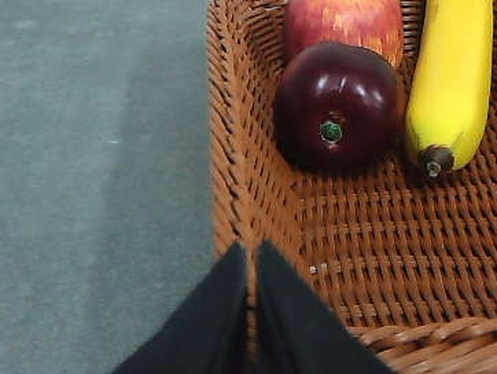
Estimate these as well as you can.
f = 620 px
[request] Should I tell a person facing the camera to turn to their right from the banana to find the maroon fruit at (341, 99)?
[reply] Yes
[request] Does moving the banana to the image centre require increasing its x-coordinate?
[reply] No
